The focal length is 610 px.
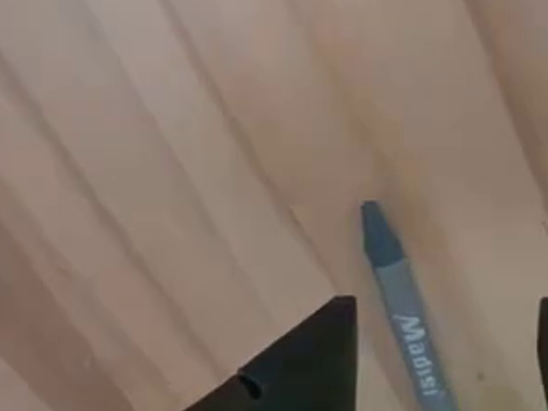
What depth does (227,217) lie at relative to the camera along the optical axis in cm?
14.4

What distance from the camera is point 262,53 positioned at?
0.428ft

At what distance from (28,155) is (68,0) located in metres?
0.036

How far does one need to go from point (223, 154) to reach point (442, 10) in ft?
0.184

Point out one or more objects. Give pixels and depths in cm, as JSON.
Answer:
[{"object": "short grey crayon", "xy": [419, 361], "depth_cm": 14.1}]

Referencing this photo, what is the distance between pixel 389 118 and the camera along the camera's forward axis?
0.129 metres

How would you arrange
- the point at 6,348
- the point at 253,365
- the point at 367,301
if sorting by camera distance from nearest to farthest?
the point at 253,365 → the point at 367,301 → the point at 6,348

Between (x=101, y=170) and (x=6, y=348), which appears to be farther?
(x=6, y=348)

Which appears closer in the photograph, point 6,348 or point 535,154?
point 535,154

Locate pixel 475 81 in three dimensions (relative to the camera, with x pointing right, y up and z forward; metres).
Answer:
(0.042, 0.026, 0.122)

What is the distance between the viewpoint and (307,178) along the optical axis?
13.7 centimetres

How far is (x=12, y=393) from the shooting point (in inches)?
6.75

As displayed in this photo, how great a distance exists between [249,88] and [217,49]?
10 mm

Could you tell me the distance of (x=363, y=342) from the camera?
0.147m

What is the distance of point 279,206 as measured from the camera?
14.0 cm

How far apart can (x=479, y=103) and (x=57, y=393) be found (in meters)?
0.129

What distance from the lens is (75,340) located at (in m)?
0.163

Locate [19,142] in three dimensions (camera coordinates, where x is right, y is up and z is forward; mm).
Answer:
(-55, 14, 148)
